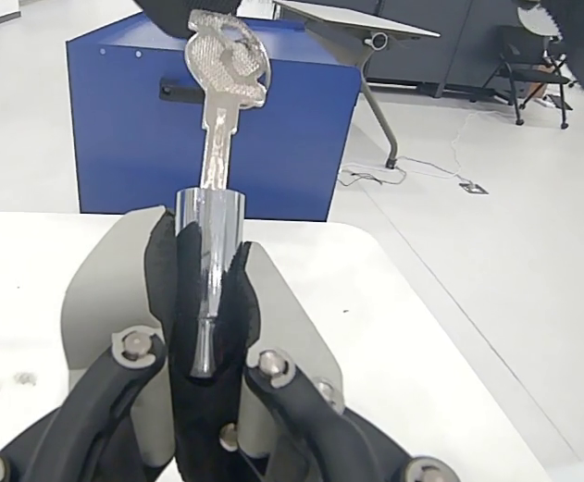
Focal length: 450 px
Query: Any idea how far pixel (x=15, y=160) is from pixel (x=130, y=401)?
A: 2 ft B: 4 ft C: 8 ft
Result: C: 8 ft
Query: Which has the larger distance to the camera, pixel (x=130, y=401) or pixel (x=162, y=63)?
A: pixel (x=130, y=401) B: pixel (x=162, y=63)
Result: B: pixel (x=162, y=63)
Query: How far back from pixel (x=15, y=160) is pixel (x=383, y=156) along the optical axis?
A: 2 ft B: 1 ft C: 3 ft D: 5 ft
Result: C: 3 ft
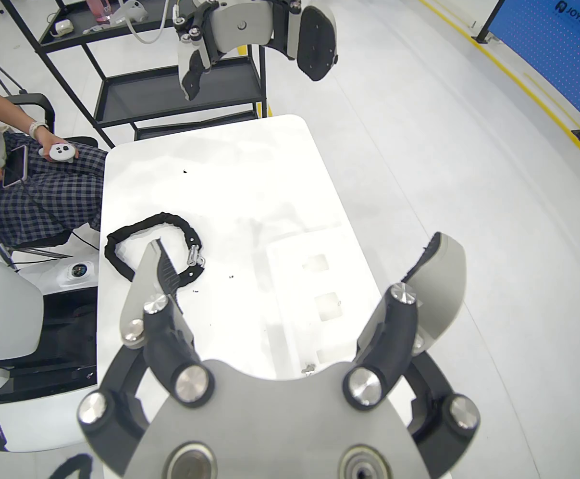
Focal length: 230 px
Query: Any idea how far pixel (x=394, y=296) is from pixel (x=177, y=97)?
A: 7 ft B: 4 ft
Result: B: 4 ft
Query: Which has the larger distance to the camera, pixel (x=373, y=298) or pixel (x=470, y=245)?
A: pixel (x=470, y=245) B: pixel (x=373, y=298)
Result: A: pixel (x=470, y=245)
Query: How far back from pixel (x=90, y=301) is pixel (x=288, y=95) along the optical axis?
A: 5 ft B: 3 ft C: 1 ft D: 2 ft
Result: B: 3 ft
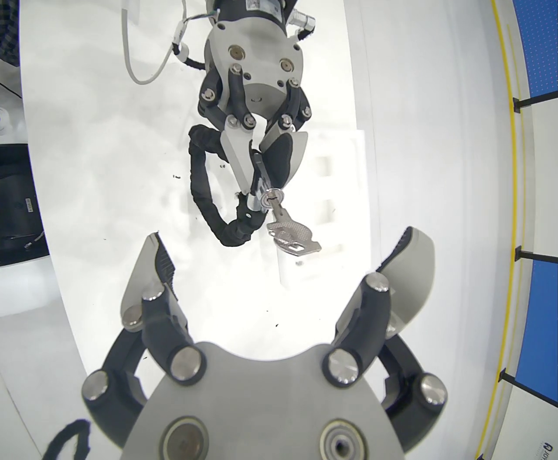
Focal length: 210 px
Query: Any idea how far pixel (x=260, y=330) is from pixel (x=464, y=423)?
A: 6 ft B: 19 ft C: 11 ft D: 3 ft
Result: C: 11 ft
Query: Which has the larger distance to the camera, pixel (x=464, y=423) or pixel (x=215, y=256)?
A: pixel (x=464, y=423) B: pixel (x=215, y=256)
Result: A: pixel (x=464, y=423)
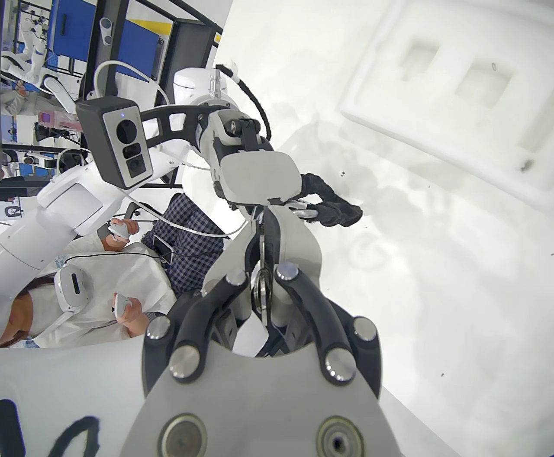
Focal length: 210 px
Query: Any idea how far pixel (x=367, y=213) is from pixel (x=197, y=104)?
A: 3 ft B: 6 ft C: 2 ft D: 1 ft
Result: D: 1 ft
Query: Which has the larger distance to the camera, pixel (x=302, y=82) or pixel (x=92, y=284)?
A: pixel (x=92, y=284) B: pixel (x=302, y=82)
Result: A: pixel (x=92, y=284)
